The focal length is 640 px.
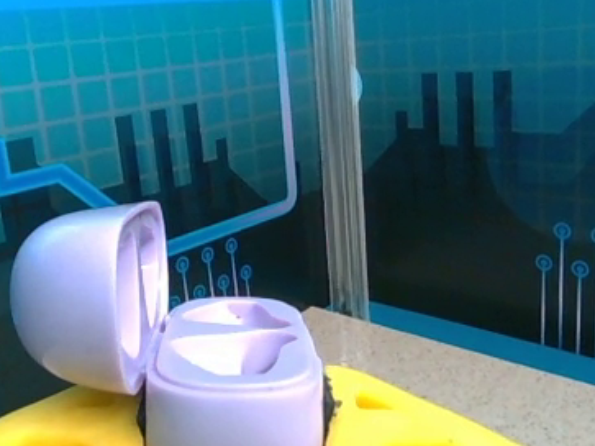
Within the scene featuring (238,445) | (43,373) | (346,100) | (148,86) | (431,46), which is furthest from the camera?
(346,100)

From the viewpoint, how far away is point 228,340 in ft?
0.26

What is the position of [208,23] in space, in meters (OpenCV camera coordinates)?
(-0.097, -0.218, 0.678)

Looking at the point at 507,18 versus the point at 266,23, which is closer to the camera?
the point at 507,18

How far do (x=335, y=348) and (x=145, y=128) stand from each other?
335 mm

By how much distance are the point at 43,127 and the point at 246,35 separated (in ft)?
0.90

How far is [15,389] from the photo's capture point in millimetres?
561

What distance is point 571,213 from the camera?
69.5 centimetres

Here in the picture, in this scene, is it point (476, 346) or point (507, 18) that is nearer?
point (507, 18)

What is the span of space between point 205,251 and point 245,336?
646mm

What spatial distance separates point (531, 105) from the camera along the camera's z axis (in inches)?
27.13

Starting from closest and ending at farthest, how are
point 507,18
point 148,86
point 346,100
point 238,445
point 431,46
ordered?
point 238,445
point 148,86
point 507,18
point 431,46
point 346,100

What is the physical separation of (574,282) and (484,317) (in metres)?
0.12

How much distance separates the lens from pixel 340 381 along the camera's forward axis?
0.08 metres

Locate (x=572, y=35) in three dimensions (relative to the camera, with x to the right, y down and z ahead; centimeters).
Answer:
(26.9, -18.6, 64.4)

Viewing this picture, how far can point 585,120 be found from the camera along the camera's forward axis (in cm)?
66.0

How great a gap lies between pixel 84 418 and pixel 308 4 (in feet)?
2.53

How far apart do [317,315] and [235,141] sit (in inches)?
10.26

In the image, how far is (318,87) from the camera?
0.82m

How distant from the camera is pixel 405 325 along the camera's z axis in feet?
2.78

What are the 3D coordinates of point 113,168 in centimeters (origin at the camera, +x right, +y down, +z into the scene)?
(-18.1, -5.4, 61.2)

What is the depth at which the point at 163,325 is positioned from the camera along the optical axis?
8.6 centimetres
